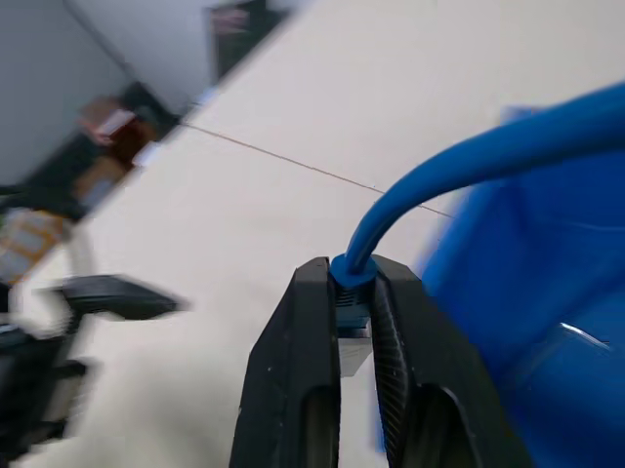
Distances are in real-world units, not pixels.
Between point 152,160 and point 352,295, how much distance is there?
0.645 meters

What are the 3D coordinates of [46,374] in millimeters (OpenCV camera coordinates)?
(-117, 64, 171)

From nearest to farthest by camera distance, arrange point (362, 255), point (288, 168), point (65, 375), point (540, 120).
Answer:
point (540, 120), point (362, 255), point (65, 375), point (288, 168)

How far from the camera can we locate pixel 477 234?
18.7 centimetres

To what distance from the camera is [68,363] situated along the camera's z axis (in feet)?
0.592

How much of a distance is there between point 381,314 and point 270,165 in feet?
1.333

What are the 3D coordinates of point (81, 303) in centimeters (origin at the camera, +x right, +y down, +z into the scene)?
(-10.7, 3.3, 18.1)

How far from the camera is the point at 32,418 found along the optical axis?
0.546 ft

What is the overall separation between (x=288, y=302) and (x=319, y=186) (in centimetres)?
32.7

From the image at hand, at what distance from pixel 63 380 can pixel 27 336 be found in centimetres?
2.6

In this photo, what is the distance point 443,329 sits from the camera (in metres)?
0.067

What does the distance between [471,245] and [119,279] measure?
17.0 centimetres

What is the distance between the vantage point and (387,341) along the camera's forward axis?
0.072 meters

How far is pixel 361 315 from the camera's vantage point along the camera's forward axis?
9.1 cm

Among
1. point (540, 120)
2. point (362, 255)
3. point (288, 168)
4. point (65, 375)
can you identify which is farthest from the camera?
point (288, 168)

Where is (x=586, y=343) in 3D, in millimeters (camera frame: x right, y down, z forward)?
(149, 59, 203)

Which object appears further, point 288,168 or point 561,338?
point 288,168

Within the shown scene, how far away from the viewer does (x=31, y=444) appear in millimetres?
172

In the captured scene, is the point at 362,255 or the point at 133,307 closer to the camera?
the point at 362,255

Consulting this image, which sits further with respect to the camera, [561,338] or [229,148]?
[229,148]

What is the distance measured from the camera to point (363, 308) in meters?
0.089

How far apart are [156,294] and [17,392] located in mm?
71

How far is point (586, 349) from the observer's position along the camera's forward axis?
0.663 ft
